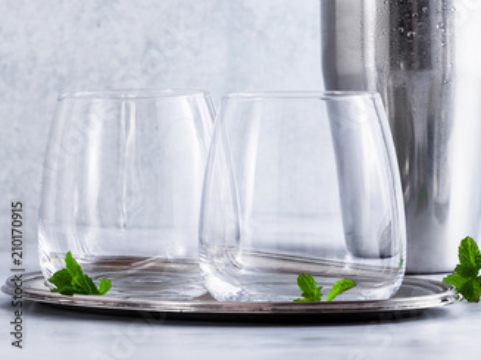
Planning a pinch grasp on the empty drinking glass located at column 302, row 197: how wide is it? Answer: The empty drinking glass located at column 302, row 197 is roughly 86 mm across.
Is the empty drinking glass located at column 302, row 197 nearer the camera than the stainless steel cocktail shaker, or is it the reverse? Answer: The nearer to the camera, of the empty drinking glass located at column 302, row 197 and the stainless steel cocktail shaker, is the empty drinking glass.
